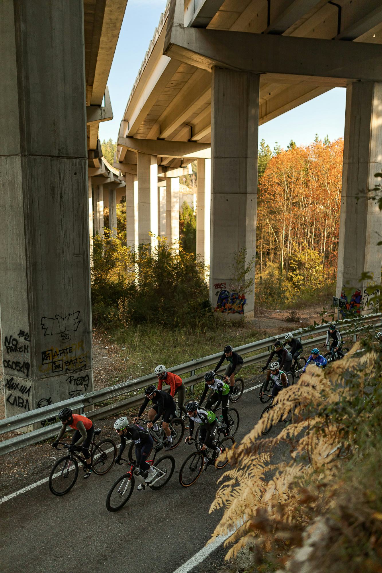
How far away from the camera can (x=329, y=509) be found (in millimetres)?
3088

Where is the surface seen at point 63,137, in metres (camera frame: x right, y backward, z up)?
(-2.57, -9.48, 3.00)

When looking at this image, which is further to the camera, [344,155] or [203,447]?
[344,155]

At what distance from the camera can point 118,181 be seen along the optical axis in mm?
77000

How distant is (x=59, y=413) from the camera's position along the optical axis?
905 cm

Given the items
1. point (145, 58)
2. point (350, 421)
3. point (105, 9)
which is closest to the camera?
point (350, 421)

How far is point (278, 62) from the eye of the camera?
19.2 meters

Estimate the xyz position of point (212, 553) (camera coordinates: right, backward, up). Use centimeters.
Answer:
(28, -613, -348)

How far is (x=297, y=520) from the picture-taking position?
4.01 meters

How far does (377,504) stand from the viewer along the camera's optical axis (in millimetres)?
2723

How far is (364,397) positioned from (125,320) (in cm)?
1596

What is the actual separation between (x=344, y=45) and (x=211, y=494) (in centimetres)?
1907

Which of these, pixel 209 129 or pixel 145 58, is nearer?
pixel 145 58

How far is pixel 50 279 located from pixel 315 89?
809 inches

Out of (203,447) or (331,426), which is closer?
(331,426)

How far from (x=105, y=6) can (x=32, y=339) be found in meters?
12.4

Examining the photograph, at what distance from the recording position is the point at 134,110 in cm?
3331

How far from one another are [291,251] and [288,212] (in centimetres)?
384

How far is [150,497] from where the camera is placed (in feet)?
24.7

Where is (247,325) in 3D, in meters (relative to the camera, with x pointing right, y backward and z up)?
(2.41, -20.03, -1.67)

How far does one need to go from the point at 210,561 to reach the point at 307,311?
19.9m

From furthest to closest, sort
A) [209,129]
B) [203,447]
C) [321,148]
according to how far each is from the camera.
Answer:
[321,148], [209,129], [203,447]

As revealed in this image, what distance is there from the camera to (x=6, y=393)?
10141 millimetres
